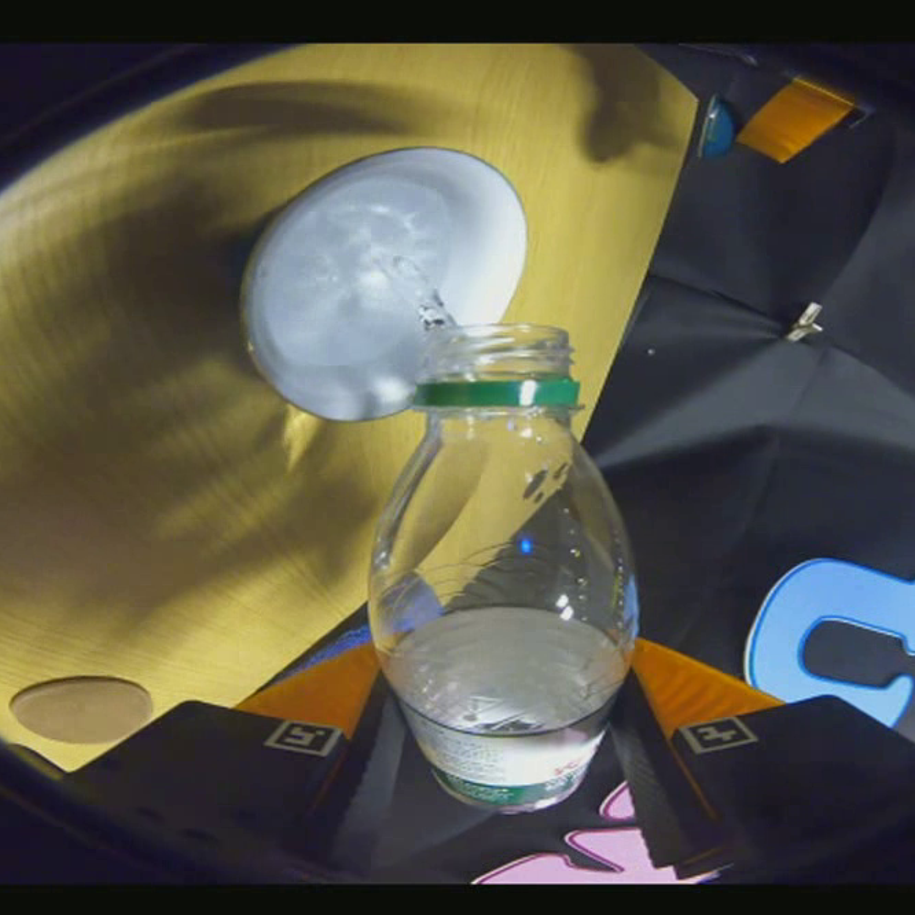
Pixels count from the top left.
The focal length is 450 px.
The bottle has a width of 6 cm.
The bottle sits 9 cm from the camera.
